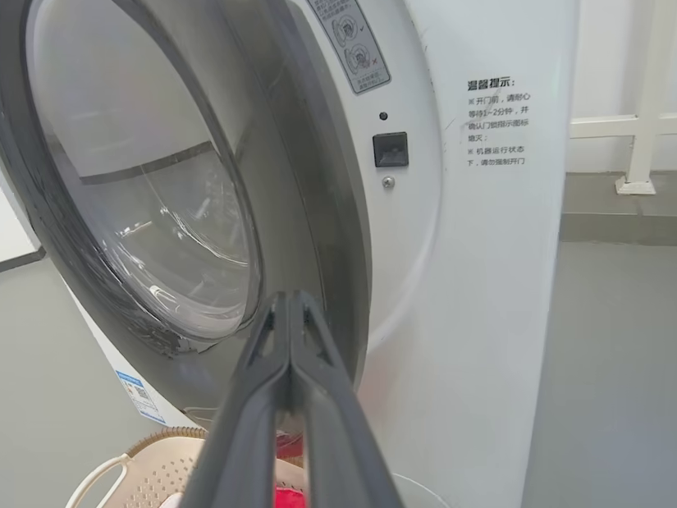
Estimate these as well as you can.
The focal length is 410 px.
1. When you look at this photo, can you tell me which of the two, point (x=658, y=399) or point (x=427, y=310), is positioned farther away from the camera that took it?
point (x=658, y=399)
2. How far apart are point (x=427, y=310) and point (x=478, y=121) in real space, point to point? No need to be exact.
0.13 m
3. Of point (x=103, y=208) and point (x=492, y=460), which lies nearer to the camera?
point (x=492, y=460)
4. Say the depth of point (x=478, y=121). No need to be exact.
0.22 m
